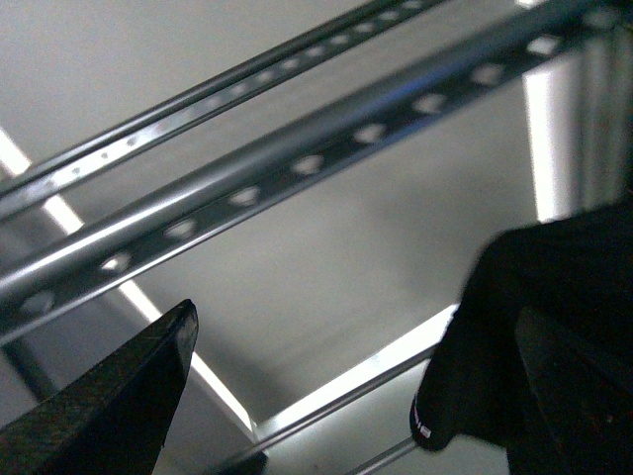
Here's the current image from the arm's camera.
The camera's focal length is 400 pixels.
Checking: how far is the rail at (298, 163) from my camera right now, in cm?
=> 30.8 centimeters
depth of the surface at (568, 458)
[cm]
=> 8.2 centimeters
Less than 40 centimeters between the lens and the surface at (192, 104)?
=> nope
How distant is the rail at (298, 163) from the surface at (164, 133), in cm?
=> 53.9 centimeters
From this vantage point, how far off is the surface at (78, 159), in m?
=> 0.742 meters
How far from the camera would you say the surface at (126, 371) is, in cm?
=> 7.1 centimeters
